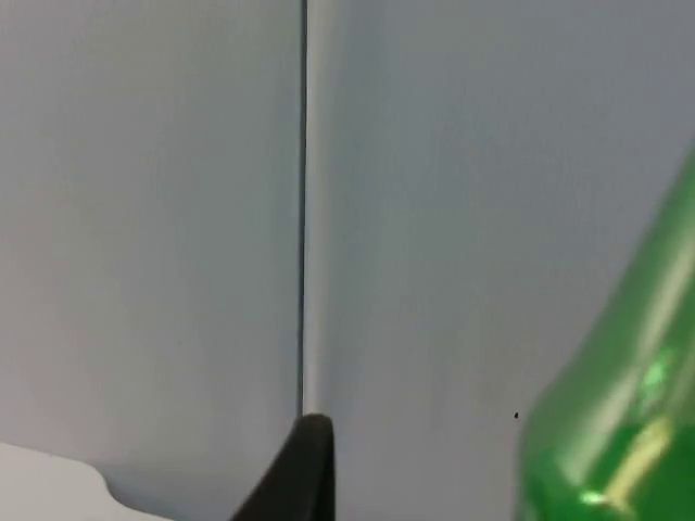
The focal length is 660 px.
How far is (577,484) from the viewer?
303 mm

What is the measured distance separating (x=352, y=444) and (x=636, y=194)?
7.00 inches

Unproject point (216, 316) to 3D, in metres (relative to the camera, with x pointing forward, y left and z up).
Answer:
(0.347, 0.068, -0.019)

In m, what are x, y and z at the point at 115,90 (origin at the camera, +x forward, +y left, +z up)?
(0.336, 0.116, 0.095)

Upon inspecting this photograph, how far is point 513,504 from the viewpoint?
317 mm

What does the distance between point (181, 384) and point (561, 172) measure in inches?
8.84

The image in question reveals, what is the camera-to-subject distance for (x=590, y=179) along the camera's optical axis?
271 mm

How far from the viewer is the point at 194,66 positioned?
320 mm

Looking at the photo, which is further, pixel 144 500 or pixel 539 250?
pixel 144 500

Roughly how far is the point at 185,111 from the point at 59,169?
8.4cm

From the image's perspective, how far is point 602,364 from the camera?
0.289m

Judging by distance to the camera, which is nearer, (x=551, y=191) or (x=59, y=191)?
(x=551, y=191)

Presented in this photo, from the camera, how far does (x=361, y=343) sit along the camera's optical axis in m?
0.323

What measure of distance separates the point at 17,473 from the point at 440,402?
25.3 cm

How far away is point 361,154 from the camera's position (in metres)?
0.302

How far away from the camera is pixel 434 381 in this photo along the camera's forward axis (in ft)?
1.034

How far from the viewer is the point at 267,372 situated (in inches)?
13.56

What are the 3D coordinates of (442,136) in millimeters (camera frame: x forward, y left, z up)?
(288, -42, 62)

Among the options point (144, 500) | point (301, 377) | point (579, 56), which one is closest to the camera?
point (579, 56)

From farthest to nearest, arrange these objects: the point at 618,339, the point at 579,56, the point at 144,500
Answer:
1. the point at 144,500
2. the point at 618,339
3. the point at 579,56

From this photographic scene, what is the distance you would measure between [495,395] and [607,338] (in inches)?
2.20

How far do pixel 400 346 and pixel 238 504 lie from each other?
0.445 ft
